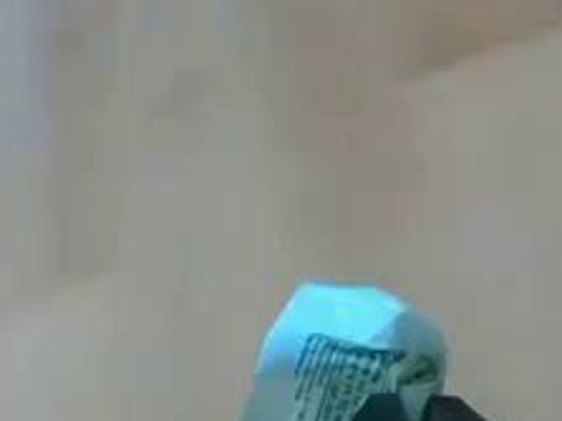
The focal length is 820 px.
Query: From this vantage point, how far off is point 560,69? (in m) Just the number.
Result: 0.168
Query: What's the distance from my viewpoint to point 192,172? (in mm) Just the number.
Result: 205
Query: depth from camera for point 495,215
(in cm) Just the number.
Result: 16.0
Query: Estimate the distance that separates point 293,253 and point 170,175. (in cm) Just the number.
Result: 4.6
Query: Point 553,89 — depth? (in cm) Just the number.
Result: 16.7
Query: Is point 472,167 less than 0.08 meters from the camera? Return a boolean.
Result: False
